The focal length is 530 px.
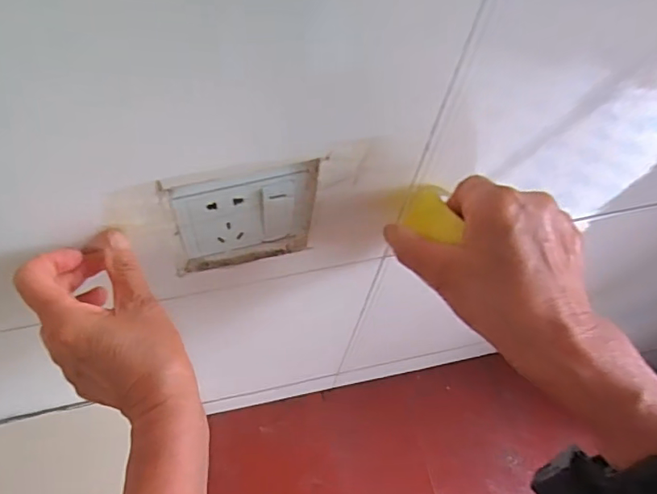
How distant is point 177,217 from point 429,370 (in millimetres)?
537

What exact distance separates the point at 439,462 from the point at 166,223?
54.6 cm

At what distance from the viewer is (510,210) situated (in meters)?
0.283

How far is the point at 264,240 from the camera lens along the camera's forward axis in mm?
389

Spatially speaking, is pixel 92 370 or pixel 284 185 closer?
pixel 92 370

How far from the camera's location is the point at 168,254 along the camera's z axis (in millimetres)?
364

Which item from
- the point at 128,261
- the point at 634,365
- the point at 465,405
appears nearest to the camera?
the point at 634,365

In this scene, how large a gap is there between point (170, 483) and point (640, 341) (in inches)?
59.50

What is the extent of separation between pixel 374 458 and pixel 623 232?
0.971m

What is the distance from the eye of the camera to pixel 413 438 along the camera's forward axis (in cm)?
72.7

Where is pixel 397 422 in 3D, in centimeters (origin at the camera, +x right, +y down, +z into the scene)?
(9.5, 25.0, 73.7)

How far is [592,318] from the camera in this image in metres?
0.277

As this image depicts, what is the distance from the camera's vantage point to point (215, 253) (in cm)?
38.5

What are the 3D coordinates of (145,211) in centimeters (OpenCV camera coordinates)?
(-11.0, -2.0, 31.4)

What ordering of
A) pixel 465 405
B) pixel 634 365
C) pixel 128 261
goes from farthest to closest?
pixel 465 405, pixel 128 261, pixel 634 365

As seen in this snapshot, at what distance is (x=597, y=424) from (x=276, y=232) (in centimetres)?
23.1

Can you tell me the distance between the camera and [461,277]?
297mm

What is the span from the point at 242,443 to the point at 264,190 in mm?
464

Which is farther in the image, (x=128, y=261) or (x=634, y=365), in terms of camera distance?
(x=128, y=261)

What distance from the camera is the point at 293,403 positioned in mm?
727

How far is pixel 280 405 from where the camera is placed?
2.376 feet

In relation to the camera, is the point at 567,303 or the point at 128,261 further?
the point at 128,261

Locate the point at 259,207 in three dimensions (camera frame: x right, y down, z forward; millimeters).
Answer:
(-47, -23, 353)
